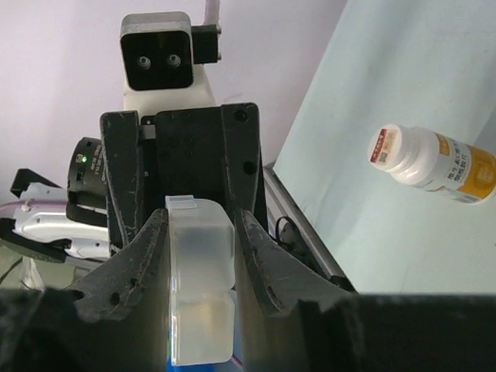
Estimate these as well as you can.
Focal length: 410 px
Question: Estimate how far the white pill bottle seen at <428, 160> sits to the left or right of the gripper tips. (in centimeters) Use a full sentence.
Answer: To be in line with the white pill bottle seen at <428, 160>, the fingertips should slide 17.8cm right.

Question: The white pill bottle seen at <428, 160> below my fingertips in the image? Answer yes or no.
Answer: No.

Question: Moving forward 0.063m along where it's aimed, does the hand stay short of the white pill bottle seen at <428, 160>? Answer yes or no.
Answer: yes

